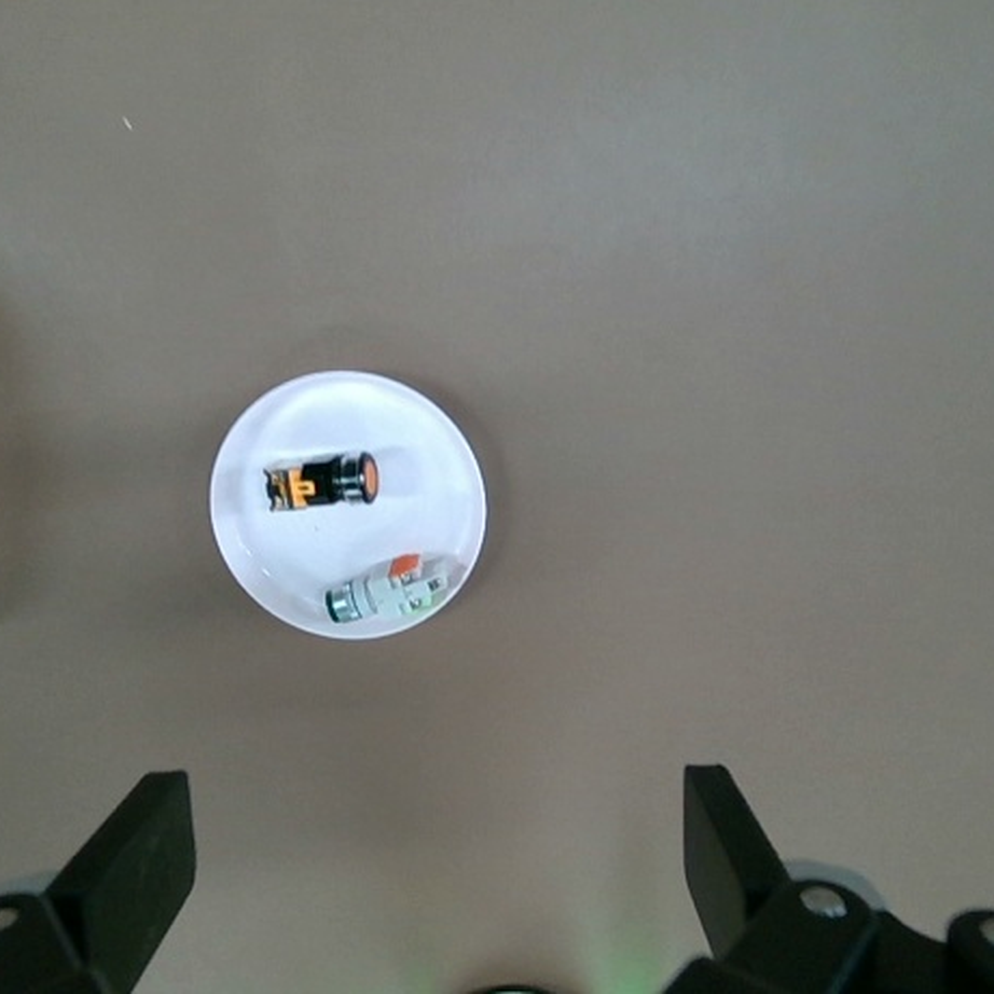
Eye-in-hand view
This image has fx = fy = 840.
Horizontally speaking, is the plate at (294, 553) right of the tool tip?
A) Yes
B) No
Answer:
B
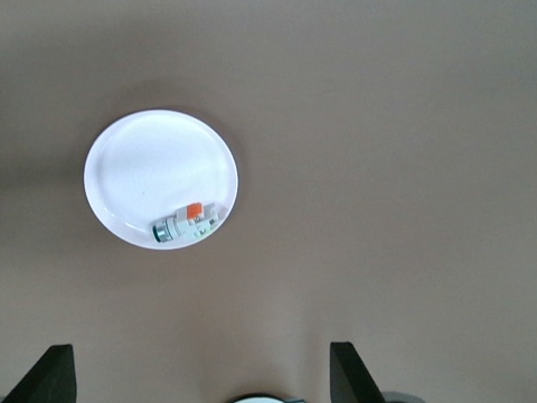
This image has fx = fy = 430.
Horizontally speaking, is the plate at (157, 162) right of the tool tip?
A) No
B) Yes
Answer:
A
